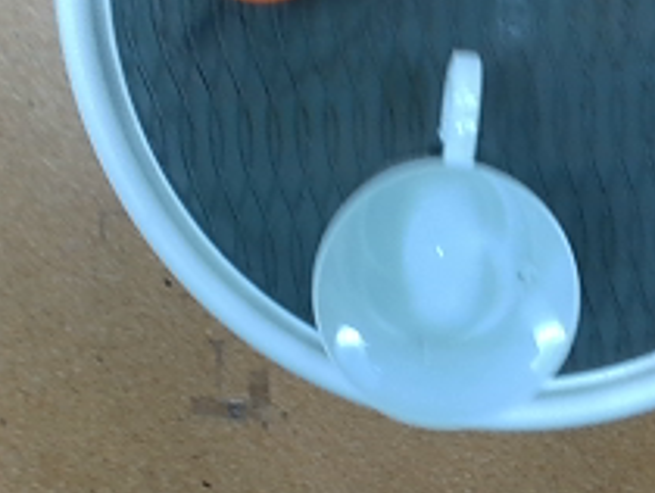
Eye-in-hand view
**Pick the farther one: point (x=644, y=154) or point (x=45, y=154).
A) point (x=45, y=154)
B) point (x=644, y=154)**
A

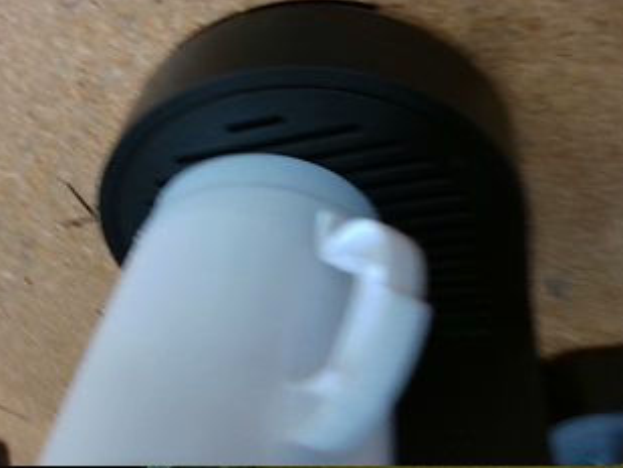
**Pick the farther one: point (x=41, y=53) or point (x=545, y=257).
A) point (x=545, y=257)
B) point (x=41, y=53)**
A

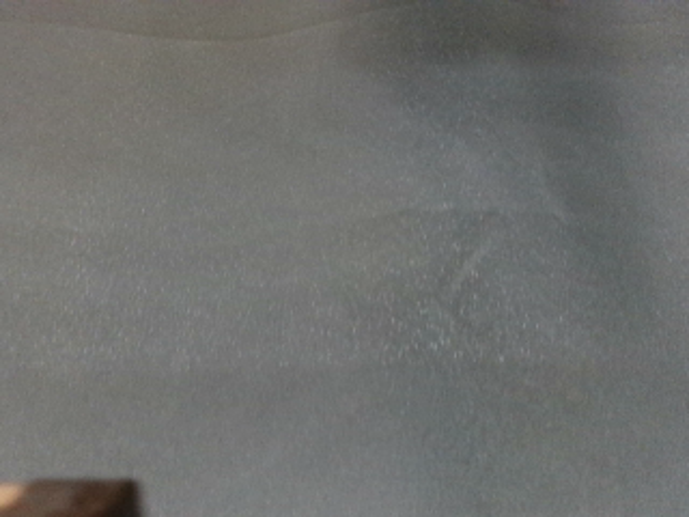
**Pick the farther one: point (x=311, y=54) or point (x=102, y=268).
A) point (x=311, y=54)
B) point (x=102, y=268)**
A

